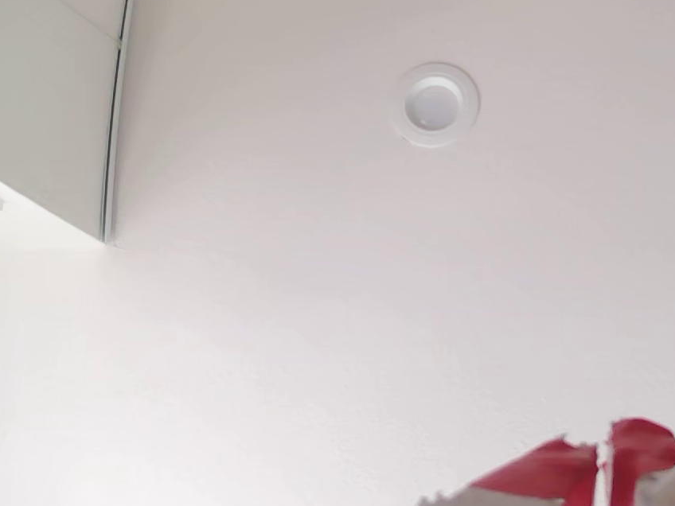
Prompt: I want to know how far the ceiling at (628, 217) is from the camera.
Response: Approx. 770 millimeters.

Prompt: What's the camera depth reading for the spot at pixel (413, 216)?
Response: Approx. 816 millimeters.

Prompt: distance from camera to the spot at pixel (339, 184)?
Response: Approx. 839 millimeters.

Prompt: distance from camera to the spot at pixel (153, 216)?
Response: Approx. 882 millimeters.

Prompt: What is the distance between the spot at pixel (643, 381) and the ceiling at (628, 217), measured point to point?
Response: Approx. 134 millimeters.

